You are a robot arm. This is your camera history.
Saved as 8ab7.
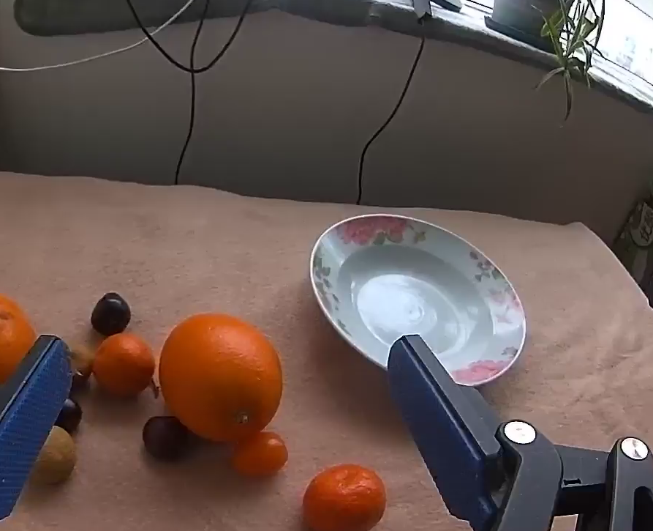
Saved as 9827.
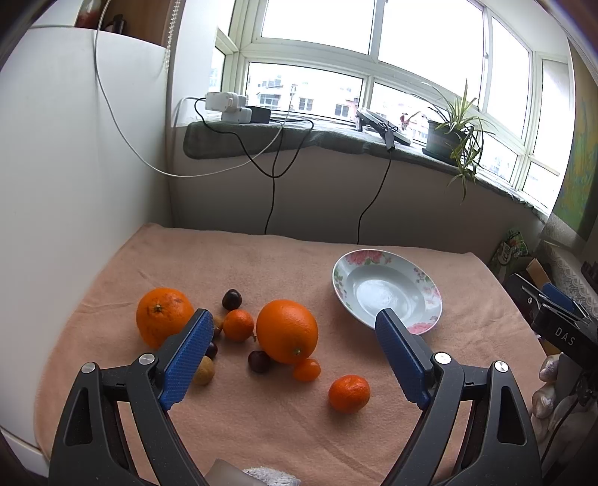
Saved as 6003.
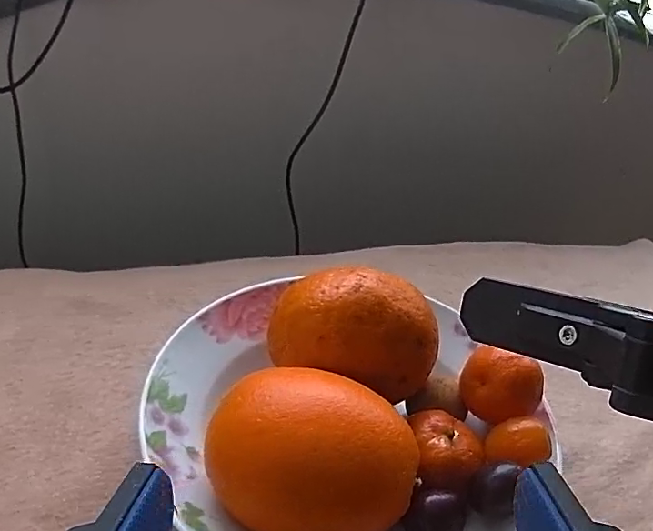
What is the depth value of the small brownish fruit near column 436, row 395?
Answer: 24.3 centimetres
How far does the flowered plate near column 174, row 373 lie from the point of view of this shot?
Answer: 23.1 centimetres
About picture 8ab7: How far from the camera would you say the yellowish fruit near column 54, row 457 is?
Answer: 17.4 centimetres
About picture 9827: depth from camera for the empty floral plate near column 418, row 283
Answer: 34.2 centimetres
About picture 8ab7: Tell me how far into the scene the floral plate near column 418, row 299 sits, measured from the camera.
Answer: 36.9 centimetres
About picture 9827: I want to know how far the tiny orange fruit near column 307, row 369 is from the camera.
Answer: 21.1 centimetres
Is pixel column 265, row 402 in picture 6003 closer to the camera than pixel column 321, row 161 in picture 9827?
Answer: yes
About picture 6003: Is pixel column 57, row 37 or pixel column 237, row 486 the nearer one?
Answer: pixel column 237, row 486
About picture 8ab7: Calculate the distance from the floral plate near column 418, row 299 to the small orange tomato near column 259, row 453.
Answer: 19.8 centimetres
